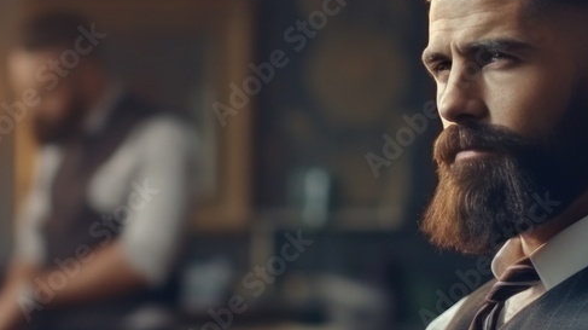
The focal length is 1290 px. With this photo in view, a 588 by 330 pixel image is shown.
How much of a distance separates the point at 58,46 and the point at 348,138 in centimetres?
221

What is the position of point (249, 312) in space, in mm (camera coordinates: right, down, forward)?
(-198, 651, 5680)

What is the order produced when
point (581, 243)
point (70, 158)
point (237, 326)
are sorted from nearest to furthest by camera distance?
1. point (581, 243)
2. point (70, 158)
3. point (237, 326)

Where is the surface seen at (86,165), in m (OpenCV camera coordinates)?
(-0.62, 0.00, 3.87)

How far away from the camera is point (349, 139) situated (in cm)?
611

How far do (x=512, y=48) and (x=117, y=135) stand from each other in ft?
8.32

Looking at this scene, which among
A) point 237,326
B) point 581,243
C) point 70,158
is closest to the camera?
point 581,243

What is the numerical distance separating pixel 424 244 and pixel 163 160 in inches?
100

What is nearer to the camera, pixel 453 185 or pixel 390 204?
pixel 453 185

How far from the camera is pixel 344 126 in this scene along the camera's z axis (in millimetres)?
6123

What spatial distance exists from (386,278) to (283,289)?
51cm

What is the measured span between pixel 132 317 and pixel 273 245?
2.29 meters

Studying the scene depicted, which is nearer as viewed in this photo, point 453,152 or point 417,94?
point 453,152

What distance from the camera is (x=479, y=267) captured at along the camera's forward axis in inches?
221

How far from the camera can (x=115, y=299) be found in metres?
3.77

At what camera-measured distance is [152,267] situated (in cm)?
368

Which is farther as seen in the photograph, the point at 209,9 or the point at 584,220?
the point at 209,9

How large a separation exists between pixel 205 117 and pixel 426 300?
1352 millimetres

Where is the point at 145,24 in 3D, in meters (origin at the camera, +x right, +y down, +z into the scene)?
(-0.70, -0.66, 6.16)

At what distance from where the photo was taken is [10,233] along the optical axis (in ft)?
20.1

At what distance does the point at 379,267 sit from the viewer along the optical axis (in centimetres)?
583

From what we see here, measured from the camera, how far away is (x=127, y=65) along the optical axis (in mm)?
6134

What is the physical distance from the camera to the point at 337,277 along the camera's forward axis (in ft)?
19.7
